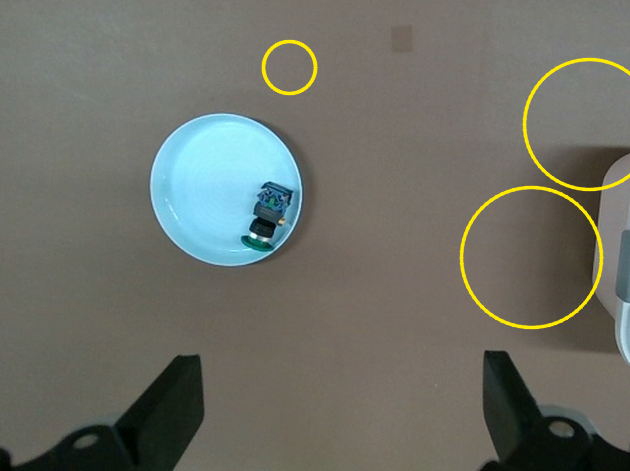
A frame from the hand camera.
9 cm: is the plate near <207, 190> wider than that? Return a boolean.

true

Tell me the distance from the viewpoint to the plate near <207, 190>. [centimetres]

58.8 cm

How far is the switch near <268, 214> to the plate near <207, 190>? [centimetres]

9.2 cm

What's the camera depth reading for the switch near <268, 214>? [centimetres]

55.9 cm

